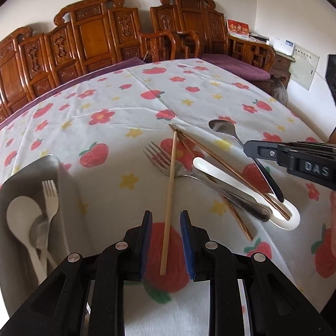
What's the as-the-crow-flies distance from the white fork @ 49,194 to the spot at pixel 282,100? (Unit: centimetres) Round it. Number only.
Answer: 188
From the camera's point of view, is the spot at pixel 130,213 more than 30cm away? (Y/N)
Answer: N
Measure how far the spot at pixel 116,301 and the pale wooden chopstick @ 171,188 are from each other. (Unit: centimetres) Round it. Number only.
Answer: 15
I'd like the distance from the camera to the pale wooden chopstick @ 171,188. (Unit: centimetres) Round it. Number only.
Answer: 18
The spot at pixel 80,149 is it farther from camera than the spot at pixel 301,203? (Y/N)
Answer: Y
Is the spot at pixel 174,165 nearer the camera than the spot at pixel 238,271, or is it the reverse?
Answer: spot at pixel 238,271
